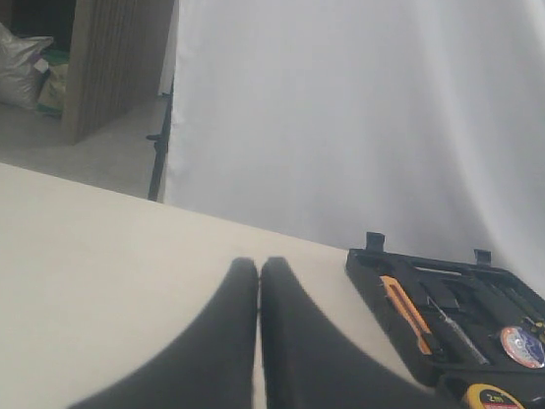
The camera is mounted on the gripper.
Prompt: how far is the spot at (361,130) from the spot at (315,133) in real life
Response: around 6.5 cm

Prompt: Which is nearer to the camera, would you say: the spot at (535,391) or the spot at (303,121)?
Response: the spot at (535,391)

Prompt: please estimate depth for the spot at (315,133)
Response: around 69.2 cm

